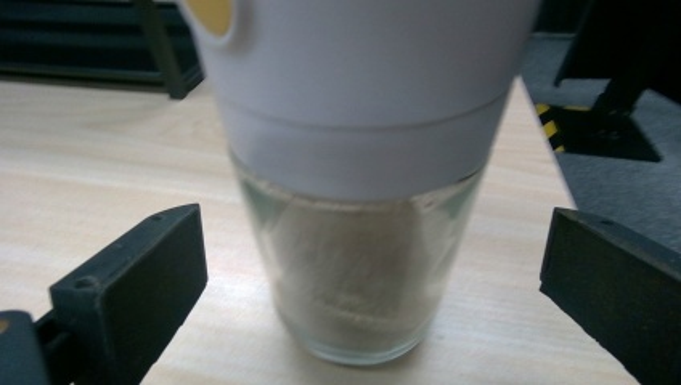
For this image, is the camera closer to the point at (x=651, y=310) or not, when compared with the point at (x=217, y=175)?
Answer:
yes
Depth reading at the point at (x=320, y=116)?
Answer:
Maybe 6.4 cm.
How far is the point at (x=320, y=276) away from the jar seen at (x=358, y=241)?
Answer:
Just about 2.0 cm.
What's the camera's distance to the jar seen at (x=358, y=241)?
Answer:
About 8.8 cm.
Tell me which of the point at (x=227, y=255) and the point at (x=137, y=312) sits nearer to the lens.
Answer:
The point at (x=137, y=312), it seems.
what is distance of the point at (x=320, y=276) to the camera
Answer:
It's 10.0 cm away.
